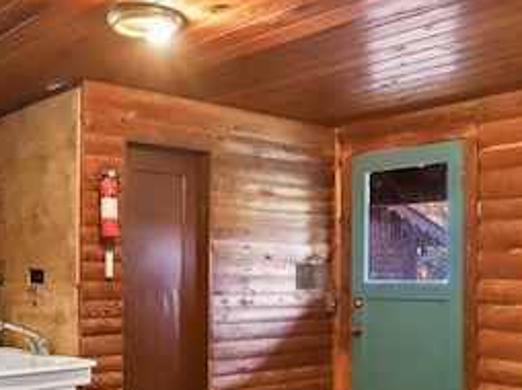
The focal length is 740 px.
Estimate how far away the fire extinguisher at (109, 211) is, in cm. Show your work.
Edges: (109, 169), (109, 242)
True size ≈ 37.6 cm
Size in pixels = 242 - 169 = 73 px
Distance = focal length · true size / size in pixels = 740 · 37.6 / 73 = 381.2 cm
